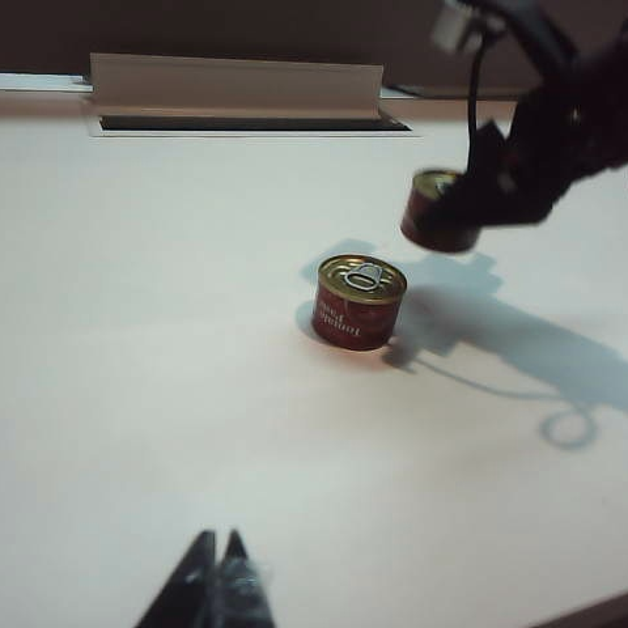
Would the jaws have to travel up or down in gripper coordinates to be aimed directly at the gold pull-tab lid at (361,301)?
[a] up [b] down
b
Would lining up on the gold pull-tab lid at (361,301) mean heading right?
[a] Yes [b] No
a
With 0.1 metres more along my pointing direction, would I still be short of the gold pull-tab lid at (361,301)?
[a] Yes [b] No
a
